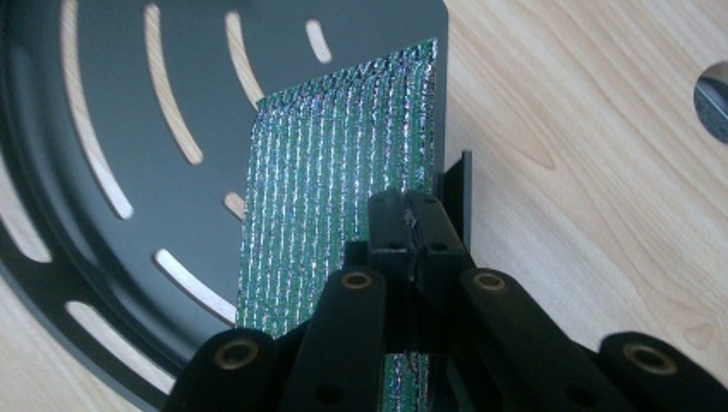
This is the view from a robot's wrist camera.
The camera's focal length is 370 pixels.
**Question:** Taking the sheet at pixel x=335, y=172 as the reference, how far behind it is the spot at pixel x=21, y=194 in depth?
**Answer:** The spot at pixel x=21, y=194 is farther by 24 mm.

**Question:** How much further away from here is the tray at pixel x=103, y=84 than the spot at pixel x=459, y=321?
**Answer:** Looks like 109 mm.

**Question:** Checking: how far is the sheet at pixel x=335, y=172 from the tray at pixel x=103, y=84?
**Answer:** Looks like 132 mm.

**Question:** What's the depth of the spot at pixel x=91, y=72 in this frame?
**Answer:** About 182 mm.

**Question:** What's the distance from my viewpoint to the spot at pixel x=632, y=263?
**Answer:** Roughly 183 mm.

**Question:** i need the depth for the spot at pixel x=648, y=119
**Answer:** The depth is 194 mm.

